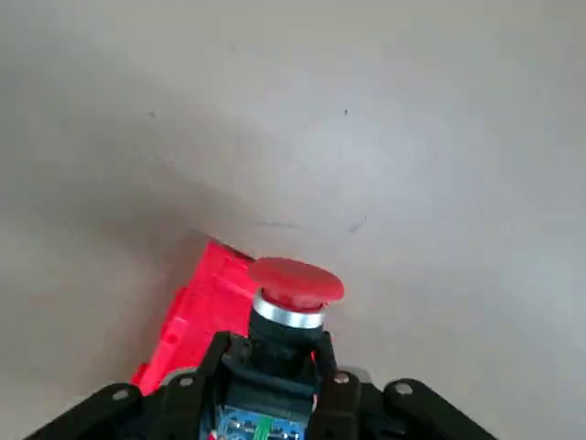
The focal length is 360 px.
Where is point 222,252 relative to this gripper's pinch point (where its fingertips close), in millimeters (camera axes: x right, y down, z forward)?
(-46, -31, 111)

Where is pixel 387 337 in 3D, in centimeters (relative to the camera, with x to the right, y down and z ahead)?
(9.0, 11.1, 33.9)

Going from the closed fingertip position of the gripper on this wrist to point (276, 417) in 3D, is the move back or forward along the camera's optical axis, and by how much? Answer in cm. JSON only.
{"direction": "back", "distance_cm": 3.9}

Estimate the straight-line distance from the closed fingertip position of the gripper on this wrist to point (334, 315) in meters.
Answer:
0.179

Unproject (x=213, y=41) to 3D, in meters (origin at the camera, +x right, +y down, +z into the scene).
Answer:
(-0.058, -0.130, 0.255)

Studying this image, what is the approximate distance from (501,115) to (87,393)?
43.6 cm

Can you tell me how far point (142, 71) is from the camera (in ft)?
0.835

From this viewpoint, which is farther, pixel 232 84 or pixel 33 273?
pixel 33 273

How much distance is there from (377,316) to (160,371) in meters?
0.194

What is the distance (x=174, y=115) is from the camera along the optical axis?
0.869 ft

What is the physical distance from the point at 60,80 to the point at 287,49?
16.4cm

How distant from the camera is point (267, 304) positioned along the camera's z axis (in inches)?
4.99

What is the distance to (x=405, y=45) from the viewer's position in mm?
270

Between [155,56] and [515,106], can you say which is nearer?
[155,56]

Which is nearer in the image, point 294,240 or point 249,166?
point 249,166

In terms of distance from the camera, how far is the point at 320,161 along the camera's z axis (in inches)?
11.29

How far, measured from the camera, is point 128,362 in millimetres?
315

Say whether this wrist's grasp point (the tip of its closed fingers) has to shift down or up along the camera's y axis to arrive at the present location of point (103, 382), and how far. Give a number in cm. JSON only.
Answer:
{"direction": "down", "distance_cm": 9.1}

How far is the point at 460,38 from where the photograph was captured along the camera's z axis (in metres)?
0.273

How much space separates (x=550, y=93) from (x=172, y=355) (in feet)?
1.174

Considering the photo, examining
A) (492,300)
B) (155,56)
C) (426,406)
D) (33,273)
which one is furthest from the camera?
(492,300)

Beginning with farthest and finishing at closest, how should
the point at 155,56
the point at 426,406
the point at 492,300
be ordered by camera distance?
the point at 492,300 > the point at 155,56 > the point at 426,406

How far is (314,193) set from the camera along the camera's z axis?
293 mm

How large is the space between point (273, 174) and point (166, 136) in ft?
0.284

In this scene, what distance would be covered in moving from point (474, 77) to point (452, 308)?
0.207 m

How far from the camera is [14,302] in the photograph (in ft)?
0.948

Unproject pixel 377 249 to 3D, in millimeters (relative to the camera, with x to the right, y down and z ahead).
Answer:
(74, 25, 313)
